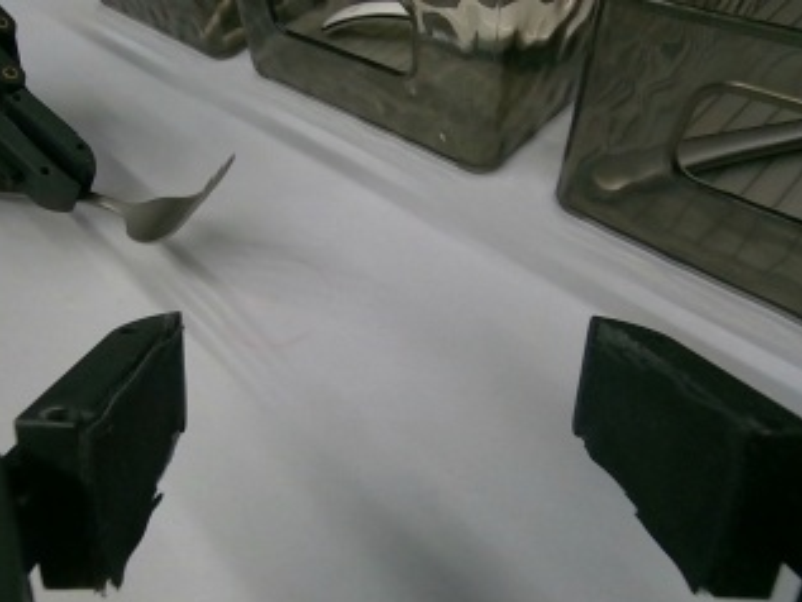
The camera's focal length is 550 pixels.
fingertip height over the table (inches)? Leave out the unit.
2.1

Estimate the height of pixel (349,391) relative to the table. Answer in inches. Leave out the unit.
0.0

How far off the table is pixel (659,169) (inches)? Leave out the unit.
1.2

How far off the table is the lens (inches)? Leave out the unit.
5.8

